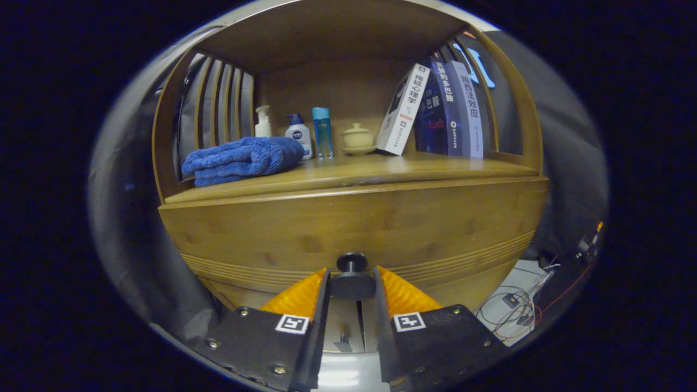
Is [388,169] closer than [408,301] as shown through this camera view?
No

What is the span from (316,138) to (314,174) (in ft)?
0.855

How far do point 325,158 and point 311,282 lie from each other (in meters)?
0.330

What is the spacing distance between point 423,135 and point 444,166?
0.906ft

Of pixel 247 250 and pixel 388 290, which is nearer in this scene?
pixel 388 290

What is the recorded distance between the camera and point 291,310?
8.0 centimetres

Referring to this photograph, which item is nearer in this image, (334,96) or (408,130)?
(408,130)

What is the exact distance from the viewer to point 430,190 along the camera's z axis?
13.4cm

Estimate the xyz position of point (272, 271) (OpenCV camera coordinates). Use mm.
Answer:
(-84, 82, 162)

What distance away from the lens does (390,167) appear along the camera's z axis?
177 millimetres

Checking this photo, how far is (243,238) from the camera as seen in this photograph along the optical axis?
149 mm

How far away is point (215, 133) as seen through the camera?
258mm

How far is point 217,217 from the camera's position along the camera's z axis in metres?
0.143

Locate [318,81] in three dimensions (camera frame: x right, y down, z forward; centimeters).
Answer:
(-9.7, -40.1, 39.2)

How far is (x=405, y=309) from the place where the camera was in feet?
0.259

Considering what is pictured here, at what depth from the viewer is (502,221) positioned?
0.147 m

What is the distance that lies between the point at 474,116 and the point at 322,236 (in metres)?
0.343
